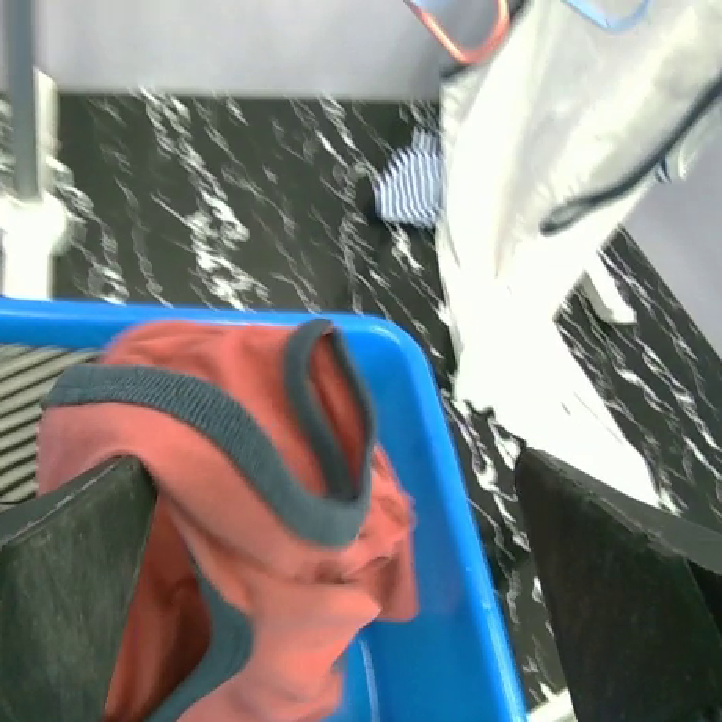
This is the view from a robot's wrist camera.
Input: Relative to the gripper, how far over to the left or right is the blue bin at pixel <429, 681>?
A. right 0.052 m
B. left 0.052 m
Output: A
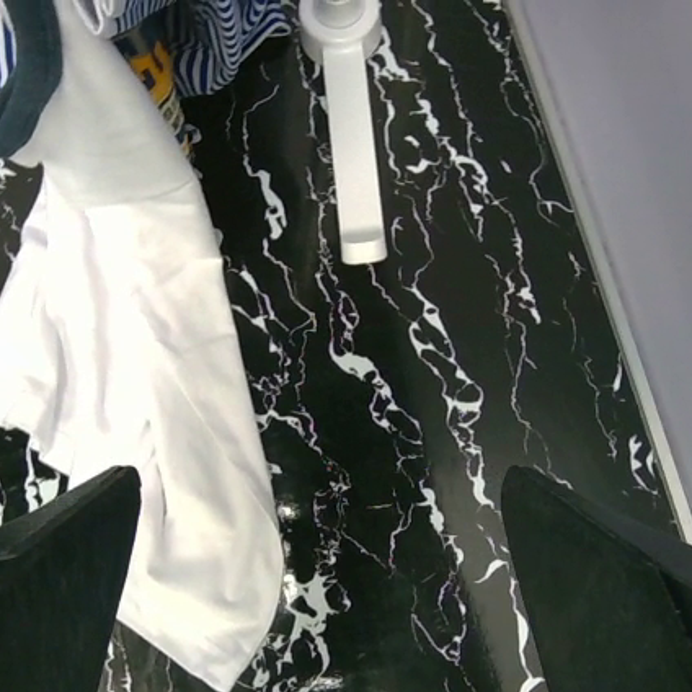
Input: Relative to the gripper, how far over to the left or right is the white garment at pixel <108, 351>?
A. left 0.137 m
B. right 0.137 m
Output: A
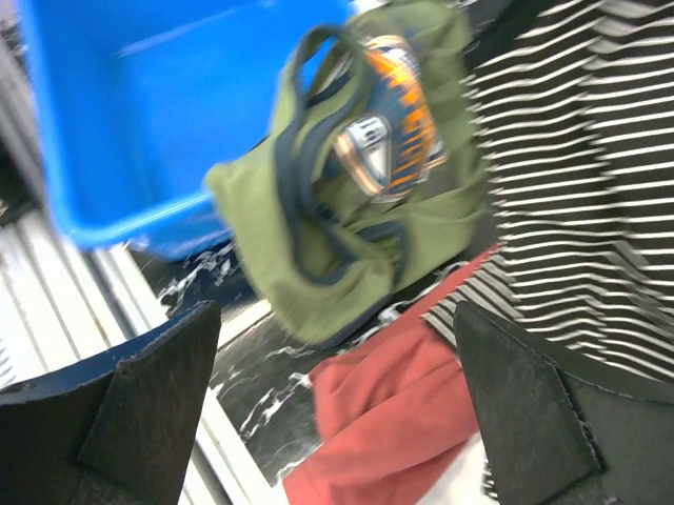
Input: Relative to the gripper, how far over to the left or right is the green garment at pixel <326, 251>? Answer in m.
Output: Left 0.010 m
